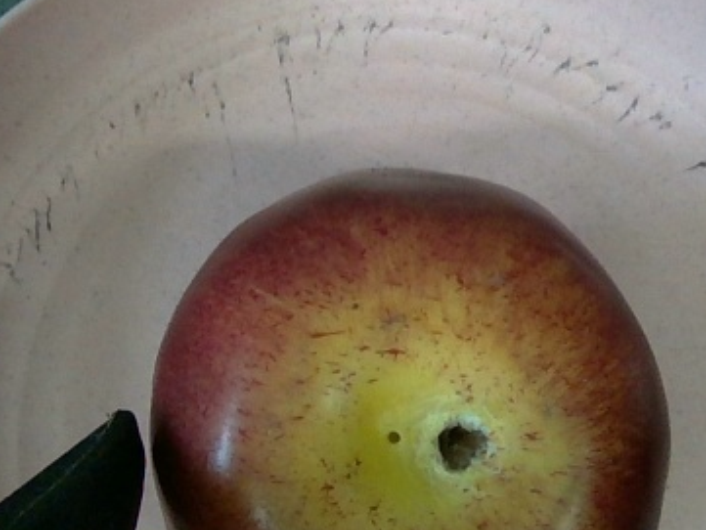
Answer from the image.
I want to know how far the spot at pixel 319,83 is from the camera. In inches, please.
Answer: It's roughly 7.2 in from the lens.
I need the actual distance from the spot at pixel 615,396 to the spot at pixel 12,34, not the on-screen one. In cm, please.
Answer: 13.5 cm
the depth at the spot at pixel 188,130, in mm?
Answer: The depth is 177 mm.
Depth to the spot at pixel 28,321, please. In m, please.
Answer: About 0.159 m from the camera.
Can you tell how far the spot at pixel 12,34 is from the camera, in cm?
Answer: That's 15.9 cm.
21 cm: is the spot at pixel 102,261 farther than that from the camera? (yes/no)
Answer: No
